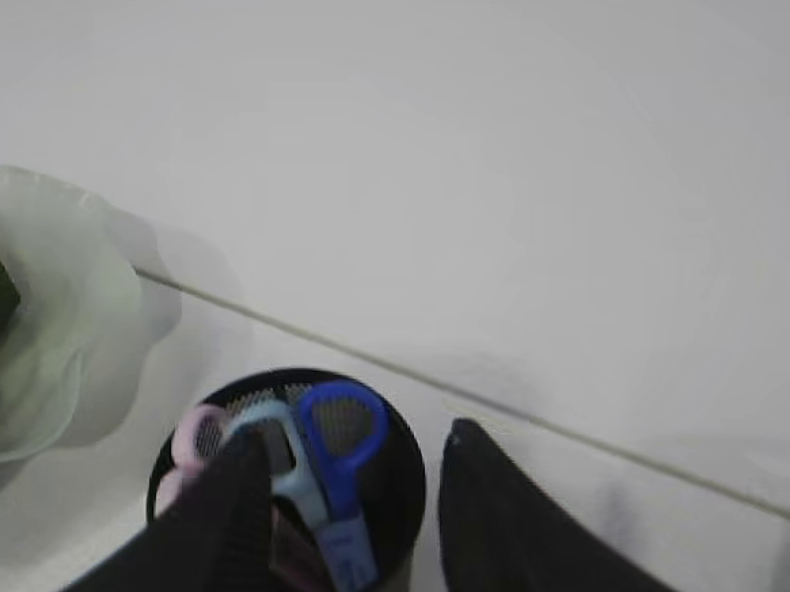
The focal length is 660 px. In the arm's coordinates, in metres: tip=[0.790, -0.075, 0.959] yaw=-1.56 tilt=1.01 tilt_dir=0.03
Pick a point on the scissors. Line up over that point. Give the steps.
Scissors: pixel (330, 467)
Where the gripper would land: (357, 555)
Error right in the picture ~ -0.008 m
Error up in the picture ~ 0.023 m
Picture right, in the arm's axes = (cos(yaw), sin(yaw)) = (cos(-1.56), sin(-1.56)) = (0.011, -1.000)
Picture up, in the arm's axes = (-sin(yaw), cos(yaw)) = (1.000, 0.011)
Move = error right * picture right + error up * picture up = -0.008 * (0.011, -1.000) + 0.023 * (1.000, 0.011) = (0.023, 0.008) m
New position = tip + move = (0.790, -0.075) + (0.023, 0.008) = (0.813, -0.067) m
Distance to move = sqrt(0.023**2 + 0.008**2) = 0.024 m
Already lined up (within 0.02 m)? 0.024 >= 0.02, so no
